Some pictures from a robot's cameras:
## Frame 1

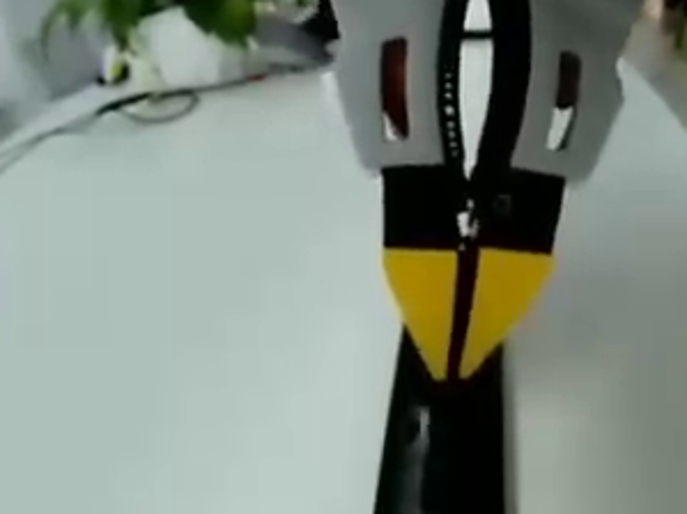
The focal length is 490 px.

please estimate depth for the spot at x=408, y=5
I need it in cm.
11.1

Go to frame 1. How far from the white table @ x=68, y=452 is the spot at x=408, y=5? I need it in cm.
20.6

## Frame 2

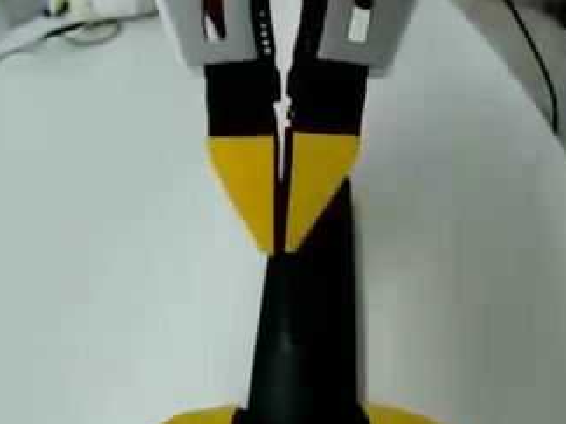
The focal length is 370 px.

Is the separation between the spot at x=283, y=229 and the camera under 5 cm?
No

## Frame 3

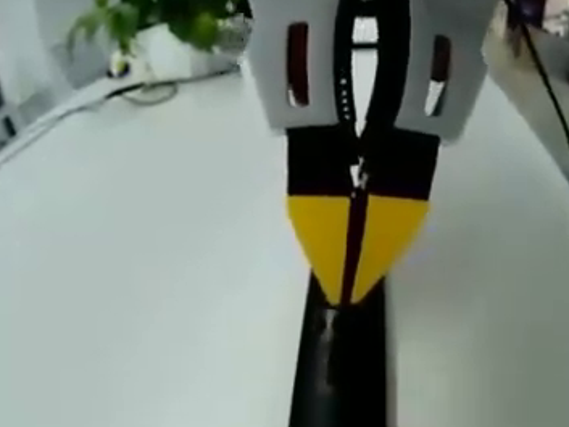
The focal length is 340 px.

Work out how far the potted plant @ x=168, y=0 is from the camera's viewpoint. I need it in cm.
46.8

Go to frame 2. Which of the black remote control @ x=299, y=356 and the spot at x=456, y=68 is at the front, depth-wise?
black remote control @ x=299, y=356

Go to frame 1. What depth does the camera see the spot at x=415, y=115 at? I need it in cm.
12.1

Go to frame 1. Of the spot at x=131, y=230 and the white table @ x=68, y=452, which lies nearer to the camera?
white table @ x=68, y=452

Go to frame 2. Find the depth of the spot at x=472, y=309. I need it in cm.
14.6

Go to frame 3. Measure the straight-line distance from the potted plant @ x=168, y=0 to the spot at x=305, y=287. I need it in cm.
53.6

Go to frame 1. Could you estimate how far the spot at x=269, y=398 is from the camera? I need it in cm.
18.1

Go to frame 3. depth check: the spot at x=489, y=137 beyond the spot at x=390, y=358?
Yes

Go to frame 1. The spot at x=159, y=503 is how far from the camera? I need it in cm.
15.0

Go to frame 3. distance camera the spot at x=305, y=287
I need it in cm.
17.9

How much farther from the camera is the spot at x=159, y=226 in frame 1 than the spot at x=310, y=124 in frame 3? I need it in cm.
21.7

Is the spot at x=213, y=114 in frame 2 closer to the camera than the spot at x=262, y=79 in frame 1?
Yes

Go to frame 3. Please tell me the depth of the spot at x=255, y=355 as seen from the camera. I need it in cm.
15.1

